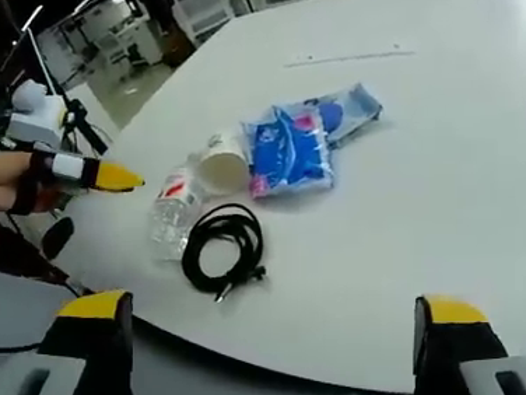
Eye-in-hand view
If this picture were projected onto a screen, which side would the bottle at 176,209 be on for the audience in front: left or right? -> left
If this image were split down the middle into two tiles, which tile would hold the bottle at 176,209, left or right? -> left
